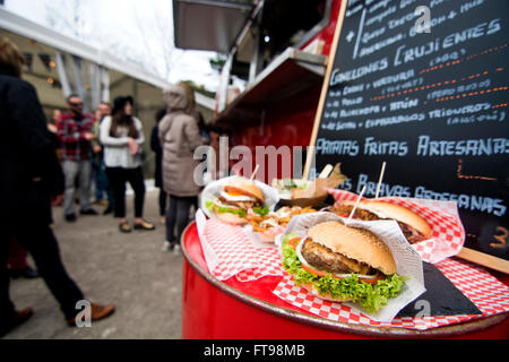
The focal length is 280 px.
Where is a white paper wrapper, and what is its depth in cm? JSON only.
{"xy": [395, 246], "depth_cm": 30.9}
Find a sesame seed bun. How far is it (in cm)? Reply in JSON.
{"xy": [354, 244], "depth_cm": 32.2}
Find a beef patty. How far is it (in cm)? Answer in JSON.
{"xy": [331, 260], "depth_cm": 33.3}
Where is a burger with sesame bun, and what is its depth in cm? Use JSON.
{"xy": [343, 265], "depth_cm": 32.7}
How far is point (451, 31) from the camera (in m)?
0.424
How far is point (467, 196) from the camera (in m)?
0.377
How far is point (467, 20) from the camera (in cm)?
40.7
